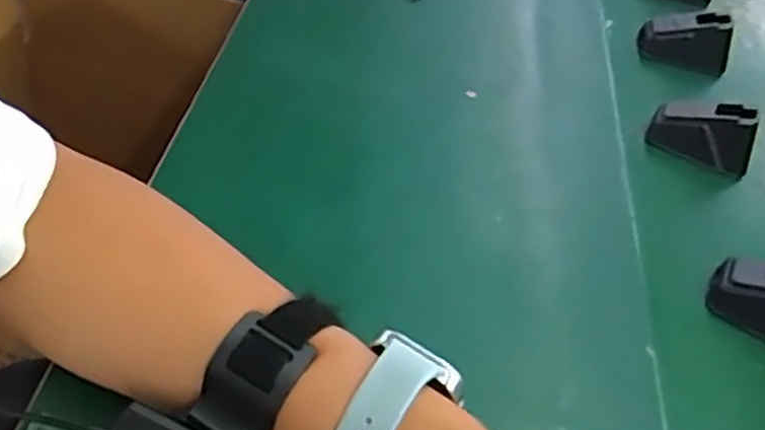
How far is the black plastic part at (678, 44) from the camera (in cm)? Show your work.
Edges: (636, 43), (731, 43)
Real span ≈ 7.7 cm
Span in the image = 731 - 636 = 95 px
Focal length ≈ 760 px
Depth = focal length × real span / span in the image = 760 × 7.7 / 95 = 61.6 cm
